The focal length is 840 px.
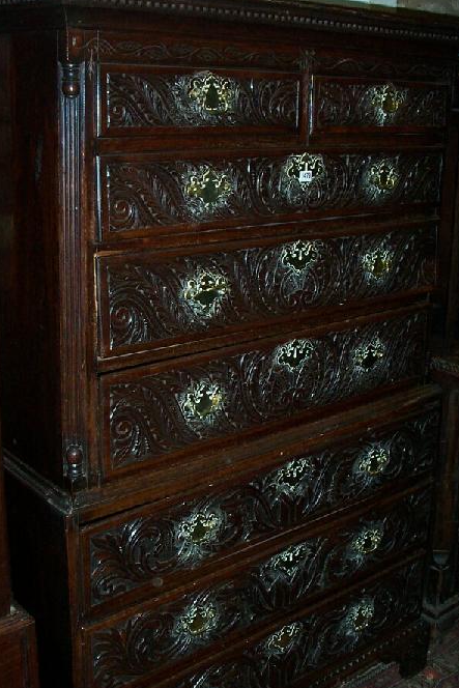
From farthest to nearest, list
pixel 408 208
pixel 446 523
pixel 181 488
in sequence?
pixel 446 523
pixel 408 208
pixel 181 488

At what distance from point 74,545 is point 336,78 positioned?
1052 mm

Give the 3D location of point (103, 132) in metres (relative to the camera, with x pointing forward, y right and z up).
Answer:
(1.38, -0.21, 0.35)

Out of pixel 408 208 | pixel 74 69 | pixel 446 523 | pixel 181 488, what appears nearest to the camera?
pixel 74 69

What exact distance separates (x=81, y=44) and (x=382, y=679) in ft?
6.16

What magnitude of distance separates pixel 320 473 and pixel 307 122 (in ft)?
2.54

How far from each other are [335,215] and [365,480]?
2.15ft

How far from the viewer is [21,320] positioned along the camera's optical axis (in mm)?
1547

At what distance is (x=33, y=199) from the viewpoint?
144 cm

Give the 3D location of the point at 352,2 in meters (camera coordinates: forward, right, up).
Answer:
(2.39, 0.35, 0.97)

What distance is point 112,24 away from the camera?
135 cm

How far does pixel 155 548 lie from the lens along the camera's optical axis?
161 cm

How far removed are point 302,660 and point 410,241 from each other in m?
1.03

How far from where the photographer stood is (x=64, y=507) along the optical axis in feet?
4.90

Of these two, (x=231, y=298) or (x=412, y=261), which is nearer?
(x=231, y=298)

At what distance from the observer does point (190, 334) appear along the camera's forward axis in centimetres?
158

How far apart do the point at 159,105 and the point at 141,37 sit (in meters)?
0.11

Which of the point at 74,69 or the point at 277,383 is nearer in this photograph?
the point at 74,69

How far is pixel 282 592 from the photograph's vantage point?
1900 mm

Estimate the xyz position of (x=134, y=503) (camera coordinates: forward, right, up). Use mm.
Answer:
(1550, -177, -295)

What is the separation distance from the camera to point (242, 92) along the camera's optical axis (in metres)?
1.56

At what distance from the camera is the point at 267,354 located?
68.5 inches

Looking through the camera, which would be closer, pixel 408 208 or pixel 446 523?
pixel 408 208
